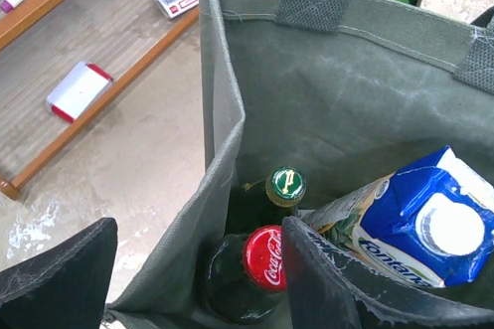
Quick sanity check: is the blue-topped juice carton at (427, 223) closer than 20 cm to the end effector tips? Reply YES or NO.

YES

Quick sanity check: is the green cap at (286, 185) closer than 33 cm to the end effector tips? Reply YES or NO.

YES

